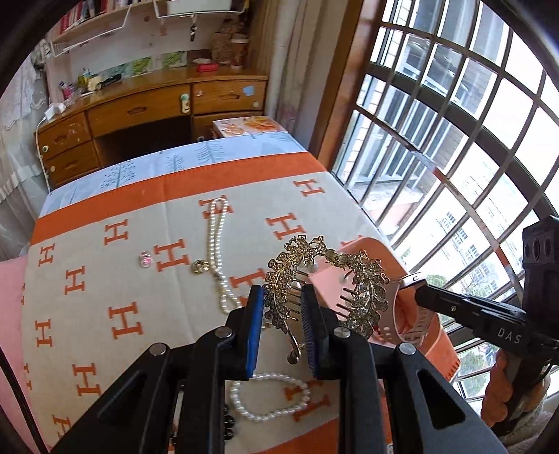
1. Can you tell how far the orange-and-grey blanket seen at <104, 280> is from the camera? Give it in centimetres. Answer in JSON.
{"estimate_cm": 22.0}
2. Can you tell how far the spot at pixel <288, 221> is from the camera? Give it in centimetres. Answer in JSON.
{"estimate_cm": 33.6}
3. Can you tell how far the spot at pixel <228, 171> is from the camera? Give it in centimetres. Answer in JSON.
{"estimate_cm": 39.5}
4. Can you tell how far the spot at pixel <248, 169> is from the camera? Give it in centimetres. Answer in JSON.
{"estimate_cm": 40.6}
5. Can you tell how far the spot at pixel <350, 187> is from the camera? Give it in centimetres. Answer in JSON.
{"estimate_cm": 93.5}
